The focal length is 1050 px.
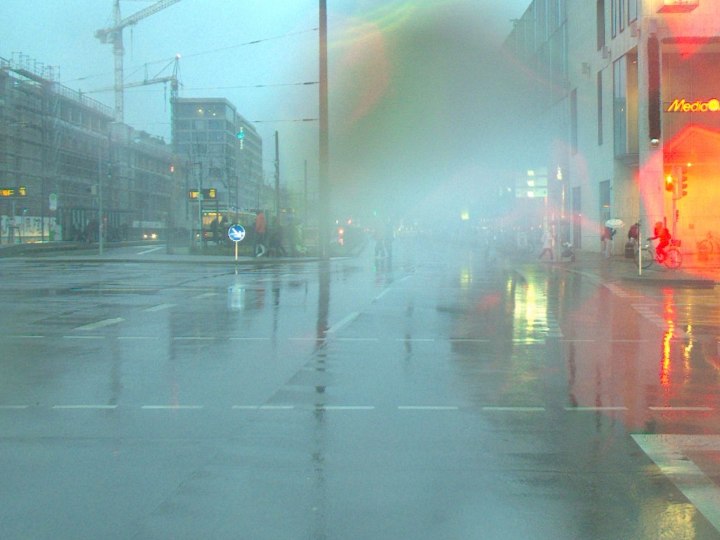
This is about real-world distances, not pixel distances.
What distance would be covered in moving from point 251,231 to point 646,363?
18.0 meters

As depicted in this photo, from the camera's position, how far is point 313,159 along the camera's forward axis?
40493 mm

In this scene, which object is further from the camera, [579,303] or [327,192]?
[579,303]

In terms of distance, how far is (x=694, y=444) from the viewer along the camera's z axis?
725cm

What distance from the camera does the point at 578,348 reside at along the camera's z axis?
185 feet

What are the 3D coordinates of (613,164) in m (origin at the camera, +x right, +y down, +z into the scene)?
(12.44, -4.94, 50.85)

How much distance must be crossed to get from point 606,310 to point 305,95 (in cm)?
2372

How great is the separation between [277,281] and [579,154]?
2261 centimetres

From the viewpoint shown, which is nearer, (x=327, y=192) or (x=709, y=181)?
(x=327, y=192)

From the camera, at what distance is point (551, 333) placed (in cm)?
5690

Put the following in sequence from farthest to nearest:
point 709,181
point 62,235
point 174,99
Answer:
point 62,235, point 709,181, point 174,99

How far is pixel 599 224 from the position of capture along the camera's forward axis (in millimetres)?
54257

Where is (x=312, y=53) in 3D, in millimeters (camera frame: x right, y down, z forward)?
(-1818, -7843, 40019)

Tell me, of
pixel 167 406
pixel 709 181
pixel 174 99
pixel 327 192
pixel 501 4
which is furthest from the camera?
pixel 501 4

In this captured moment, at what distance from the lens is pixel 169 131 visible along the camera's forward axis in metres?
39.9

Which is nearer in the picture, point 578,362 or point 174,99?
point 174,99

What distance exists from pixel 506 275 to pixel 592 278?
268 inches

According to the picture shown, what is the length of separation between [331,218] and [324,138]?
336 centimetres

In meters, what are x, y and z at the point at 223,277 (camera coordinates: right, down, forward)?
(-5.13, 0.27, 40.38)

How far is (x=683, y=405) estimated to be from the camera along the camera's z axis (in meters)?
8.64

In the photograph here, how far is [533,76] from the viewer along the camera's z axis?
5614 cm

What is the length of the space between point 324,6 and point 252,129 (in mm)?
8739

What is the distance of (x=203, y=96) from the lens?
3983 cm
